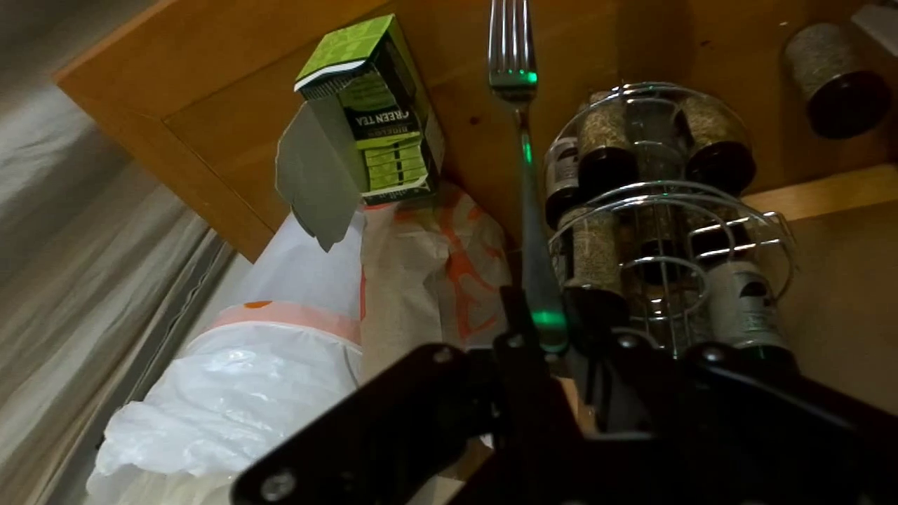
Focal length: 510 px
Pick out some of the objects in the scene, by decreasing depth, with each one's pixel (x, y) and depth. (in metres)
1. brown paper bag: [435, 272]; 0.453 m
2. white plastic bag: [237, 391]; 0.421 m
3. spice jar: [563, 193]; 0.421 m
4. metal wire spice rack: [671, 229]; 0.389 m
5. spice jar: [607, 162]; 0.387 m
6. spice jar: [720, 156]; 0.375 m
7. spice jar: [742, 312]; 0.353 m
8. spice jar: [844, 99]; 0.341 m
9. spice jar: [591, 243]; 0.338 m

